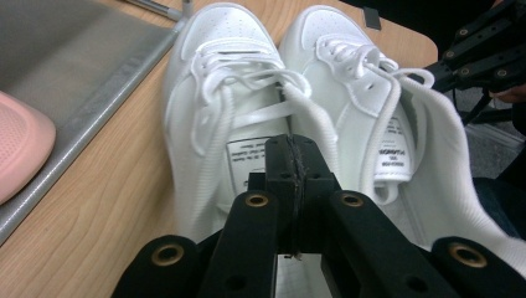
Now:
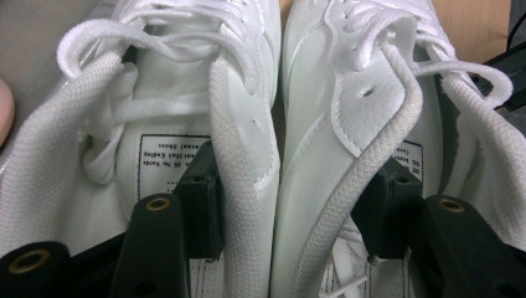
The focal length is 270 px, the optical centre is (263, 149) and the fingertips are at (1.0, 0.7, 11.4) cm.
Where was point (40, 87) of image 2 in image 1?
[74, 123]
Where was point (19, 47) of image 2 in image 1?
[60, 93]
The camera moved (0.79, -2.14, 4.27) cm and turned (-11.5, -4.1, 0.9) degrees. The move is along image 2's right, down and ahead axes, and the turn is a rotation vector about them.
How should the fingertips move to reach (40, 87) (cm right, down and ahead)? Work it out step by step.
In image 1: (74, 123)
Lens distortion: small
Without the rotation = (74, 123) rotated by (11.5, 4.1, -0.9) degrees = (94, 72)
Disparity in x = 94 − 40 = 54 px
Pixels from centre = 94 − 263 = -169 px
Depth = (focal length × move right − pixels from centre × move ahead) ÷ disparity = (270 × 0.79 − (-169) × 4.27) ÷ 54 = (213.3 − (-721.63)) ÷ 54 = 934.93 ÷ 54 = 17.3 cm
Right of the camera = (x − centre x) × depth ÷ focal length = (40 − 263) × 17.3 ÷ 270 = -14.3 cm
Down from the camera = (y − centre y) × depth ÷ focal length = (87 − 149) × 17.3 ÷ 270 = -4.0 cm
Offset = (right, down, depth) − fingertips = (-14.3, -4.0, 17.3) − (1.0, 0.7, 11.4) = (-15.3, -4.7, 5.9) cm
Between the fingers? no
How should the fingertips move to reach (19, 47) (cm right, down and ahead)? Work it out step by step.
In image 1: (60, 93)
Lens distortion: small
Without the rotation = (60, 93) rotated by (11.5, 4.1, -0.9) degrees = (76, 41)
Disparity in x = 76 − 19 = 57 px
Pixels from centre = 76 − 263 = -187 px
Depth = (focal length × move right − pixels from centre × move ahead) ÷ disparity = (270 × 0.79 − (-187) × 4.27) ÷ 57 = (213.3 − (-798.49)) ÷ 57 = 1011.79 ÷ 57 = 17.8 cm
Right of the camera = (x − centre x) × depth ÷ focal length = (19 − 263) × 17.8 ÷ 270 = -16.1 cm
Down from the camera = (y − centre y) × depth ÷ focal length = (47 − 149) × 17.8 ÷ 270 = -6.7 cm
Offset = (right, down, depth) − fingertips = (-16.1, -6.7, 17.8) − (1.0, 0.7, 11.4) = (-17.1, -7.4, 6.4) cm
Between the fingers? no
